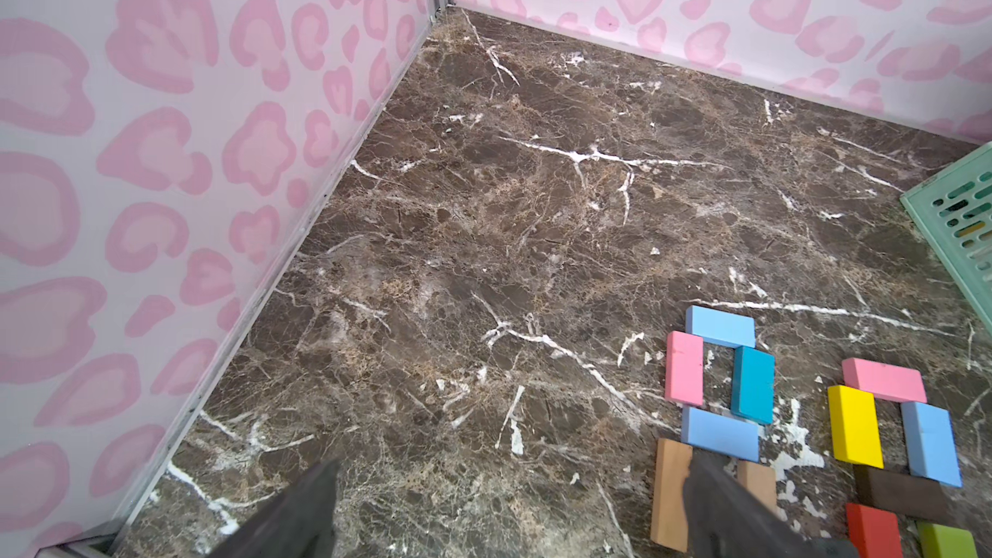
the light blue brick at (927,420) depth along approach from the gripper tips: 172 millimetres.
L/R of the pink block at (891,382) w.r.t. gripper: Right.
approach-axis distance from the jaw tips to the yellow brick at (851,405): 182 millimetres.
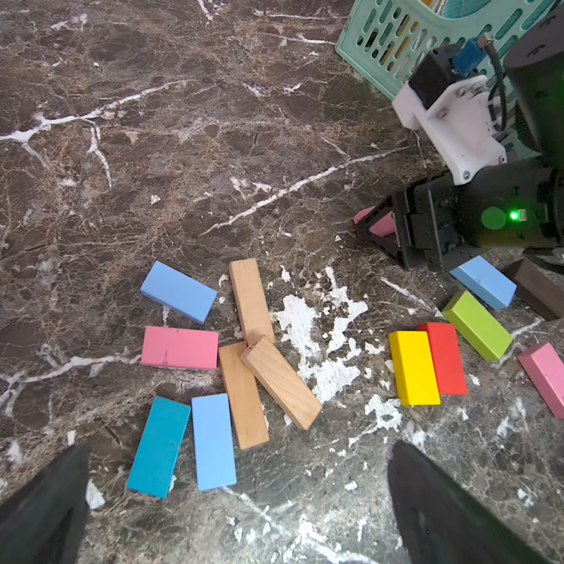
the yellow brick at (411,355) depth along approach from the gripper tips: 163 millimetres.
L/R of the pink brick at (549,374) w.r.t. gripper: Right.
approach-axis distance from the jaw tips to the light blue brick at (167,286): 179 millimetres.
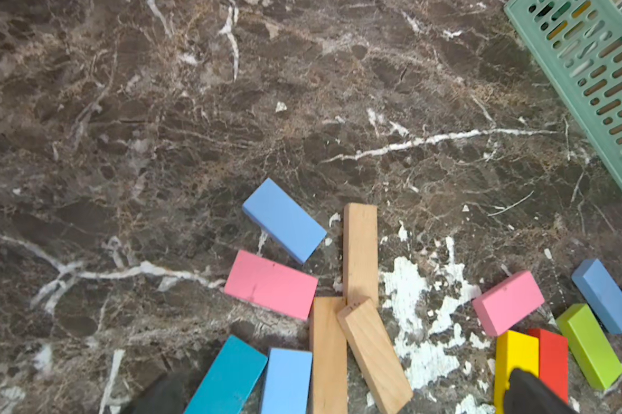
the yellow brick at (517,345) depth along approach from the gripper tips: 142 millimetres.
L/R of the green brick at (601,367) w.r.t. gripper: Right.
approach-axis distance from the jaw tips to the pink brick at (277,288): 130 millimetres.
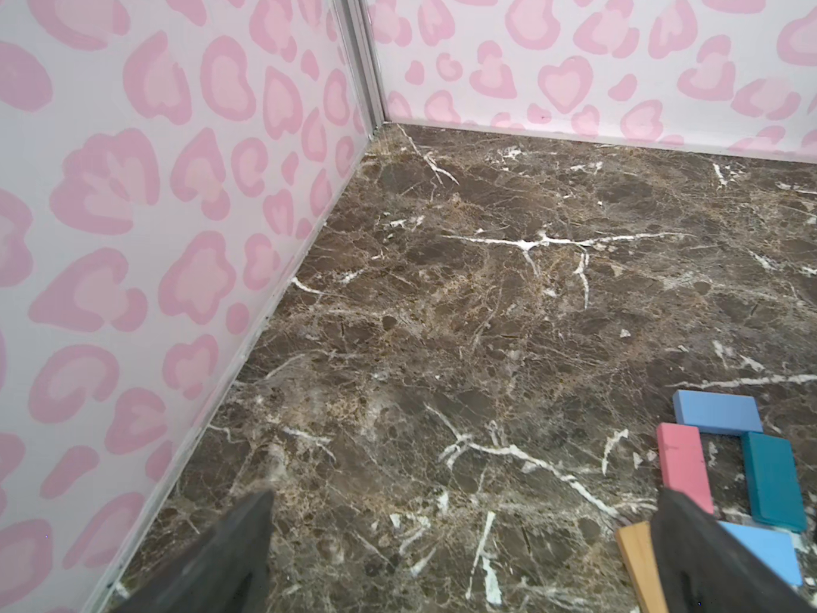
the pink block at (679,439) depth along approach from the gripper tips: 171 millimetres.
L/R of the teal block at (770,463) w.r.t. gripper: Right.
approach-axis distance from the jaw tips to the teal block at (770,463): 152 millimetres.
